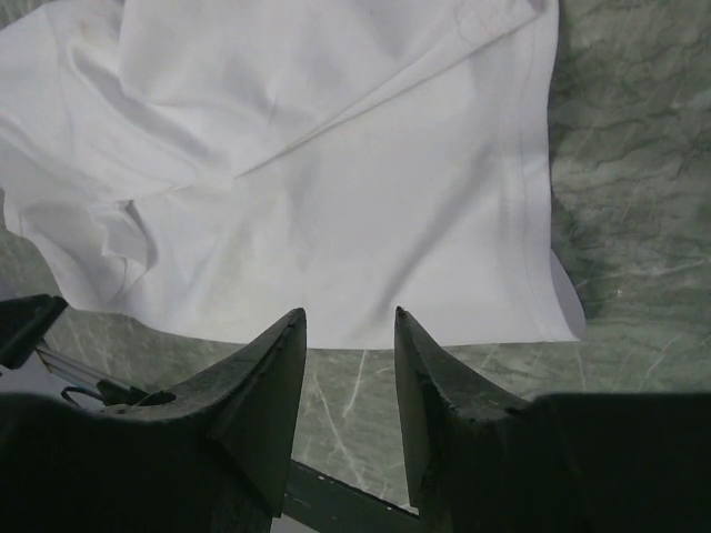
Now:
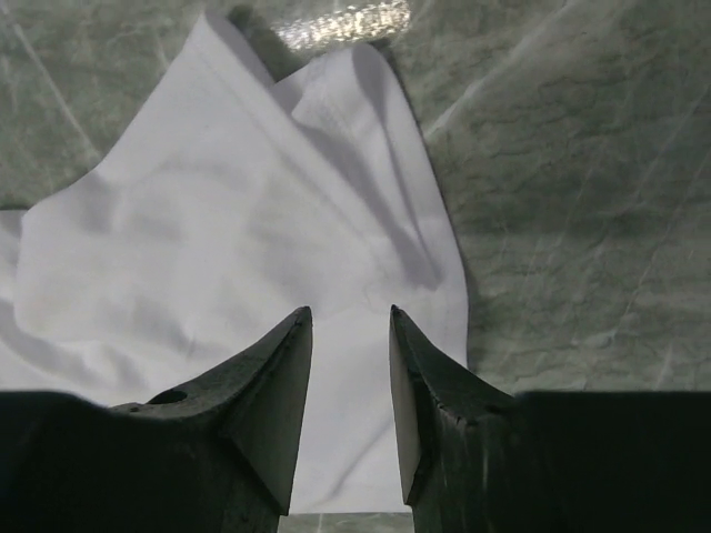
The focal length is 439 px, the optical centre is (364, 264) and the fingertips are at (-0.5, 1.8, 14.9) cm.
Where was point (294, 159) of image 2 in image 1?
out of view
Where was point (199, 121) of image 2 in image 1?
out of view
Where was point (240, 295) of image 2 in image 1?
[326, 36]
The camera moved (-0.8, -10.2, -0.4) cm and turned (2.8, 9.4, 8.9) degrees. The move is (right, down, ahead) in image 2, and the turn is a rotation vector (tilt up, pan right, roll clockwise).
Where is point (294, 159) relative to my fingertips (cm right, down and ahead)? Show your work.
Same point in image 1: out of view, so can't triangulate
Depth by eye ≈ 16.7 cm
Right of the camera = (x − centre x) × depth / focal length = (294 − 364) × 16.7 / 439 = -2.7 cm
Down from the camera = (y − centre y) × depth / focal length = (159 − 264) × 16.7 / 439 = -4.0 cm
From the fingertips = (right, down, depth) − fingertips = (-2.7, -4.0, 16.7) − (-0.5, 1.8, 14.9) = (-2.2, -5.8, 1.8) cm
If I closed now, would that point be between the fingertips? no
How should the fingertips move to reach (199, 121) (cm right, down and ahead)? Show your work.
Same point in image 1: out of view, so can't triangulate
Depth by eye ≈ 17.2 cm
Right of the camera = (x − centre x) × depth / focal length = (199 − 364) × 17.2 / 439 = -6.5 cm
Down from the camera = (y − centre y) × depth / focal length = (121 − 264) × 17.2 / 439 = -5.6 cm
From the fingertips = (right, down, depth) − fingertips = (-6.5, -5.6, 17.2) − (-0.5, 1.8, 14.9) = (-6.0, -7.4, 2.3) cm
If I closed now, would that point be between the fingertips? no
